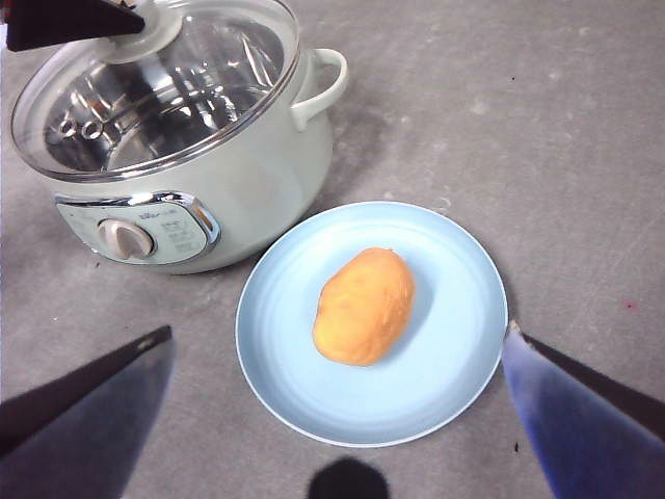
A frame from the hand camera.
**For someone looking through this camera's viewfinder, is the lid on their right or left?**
Left

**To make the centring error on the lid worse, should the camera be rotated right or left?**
Right

